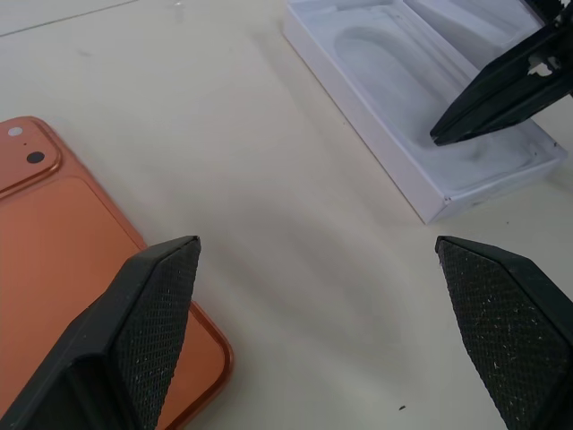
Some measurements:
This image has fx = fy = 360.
Q: Give the depth of pixel 272,89 relative to the camera. A rough figure will do.
A: 23 centimeters
Q: How far away from the viewer does pixel 227,349 sit? A rough figure will do.
A: 14 centimeters
Q: Pixel 4,136 and pixel 543,305: which is further from the camera?
A: Pixel 4,136
Q: Now determine: pixel 144,393 or pixel 255,267, which is farther from the camera?
A: Pixel 255,267
Q: I'm wondering how far pixel 543,305 is from pixel 401,410. A rough figure will do.
A: 9 centimeters
